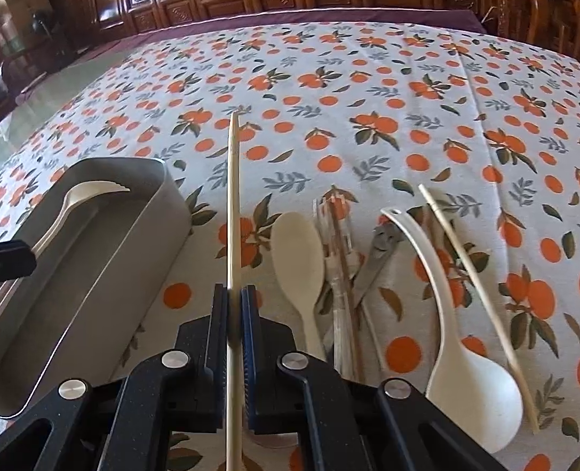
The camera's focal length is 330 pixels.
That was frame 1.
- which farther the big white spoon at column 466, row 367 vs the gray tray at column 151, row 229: gray tray
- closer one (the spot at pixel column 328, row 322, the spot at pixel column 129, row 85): spot at pixel column 328, row 322
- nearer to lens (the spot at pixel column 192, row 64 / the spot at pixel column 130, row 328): spot at pixel column 130, row 328
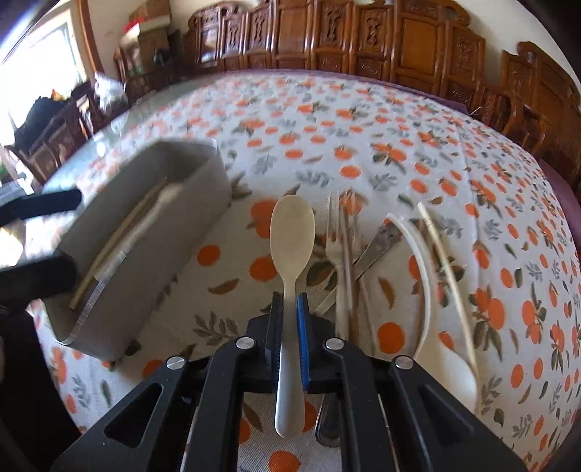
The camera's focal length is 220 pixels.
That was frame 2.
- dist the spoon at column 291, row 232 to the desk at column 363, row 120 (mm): 263
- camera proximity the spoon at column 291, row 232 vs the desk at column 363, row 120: spoon
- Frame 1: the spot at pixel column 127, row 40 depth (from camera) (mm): 1256
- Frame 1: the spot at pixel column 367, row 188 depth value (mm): 250
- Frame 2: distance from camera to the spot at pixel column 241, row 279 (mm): 160
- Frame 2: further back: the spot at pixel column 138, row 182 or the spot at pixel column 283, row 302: spot at pixel column 138, row 182
